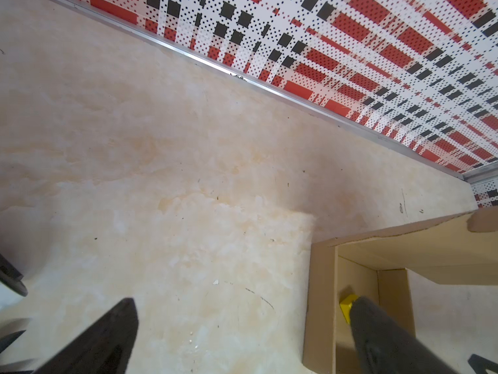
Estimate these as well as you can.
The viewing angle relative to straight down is 33°.
